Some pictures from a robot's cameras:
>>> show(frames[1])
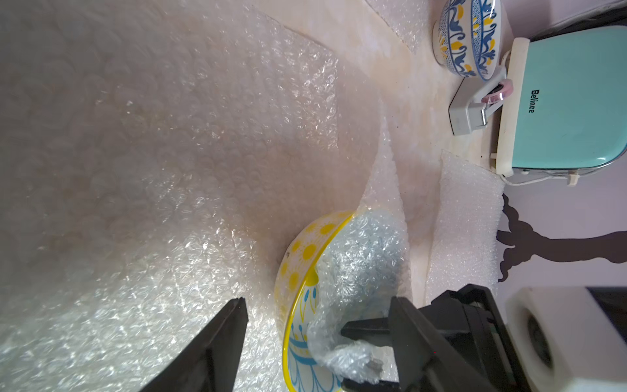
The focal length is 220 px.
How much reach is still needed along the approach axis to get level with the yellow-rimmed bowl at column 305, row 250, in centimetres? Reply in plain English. 3.9cm in the pointing direction.
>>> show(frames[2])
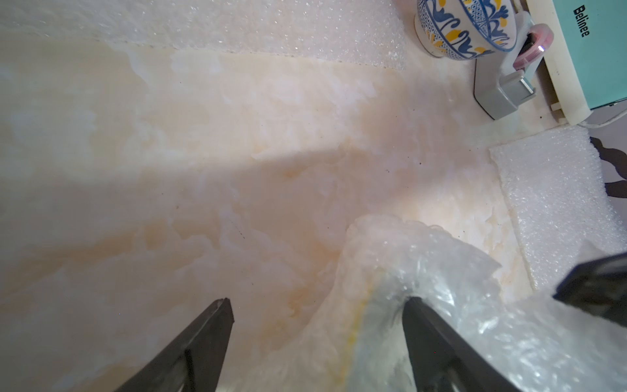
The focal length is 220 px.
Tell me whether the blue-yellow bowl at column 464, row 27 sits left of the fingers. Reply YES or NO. NO
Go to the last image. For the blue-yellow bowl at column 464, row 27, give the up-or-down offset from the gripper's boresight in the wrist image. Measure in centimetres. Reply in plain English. That's 12.0cm up, gripper frame.
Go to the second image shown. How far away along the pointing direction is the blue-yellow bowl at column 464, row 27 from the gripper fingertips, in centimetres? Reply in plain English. 16.3cm forward.
